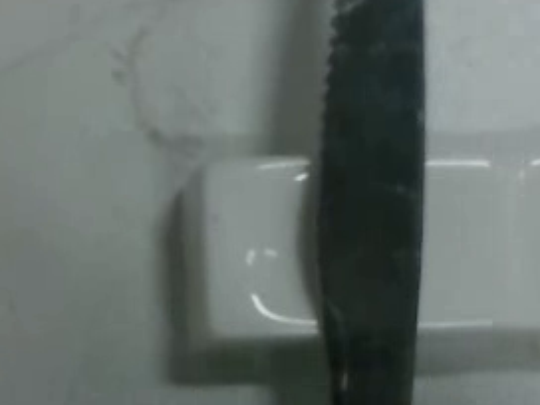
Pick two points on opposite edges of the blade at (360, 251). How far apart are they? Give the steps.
Real size ~ 1.7 cm
Endpoints: (318, 250), (419, 253)
Size in pixels = sqrt((419 - 318)**2 + (253 - 250)**2) = 101 px
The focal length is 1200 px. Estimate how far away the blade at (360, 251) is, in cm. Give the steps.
Distance = focal length * real size / size in pixels = 1200 * 1.7 / 101 = 20.2 cm
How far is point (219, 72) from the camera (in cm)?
22.8
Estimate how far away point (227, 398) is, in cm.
21.8
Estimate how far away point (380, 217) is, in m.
0.20
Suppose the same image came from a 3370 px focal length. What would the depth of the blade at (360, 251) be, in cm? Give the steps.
Distance = focal length * real size / size in pixels = 3370 * 1.7 / 101 = 56.7 cm
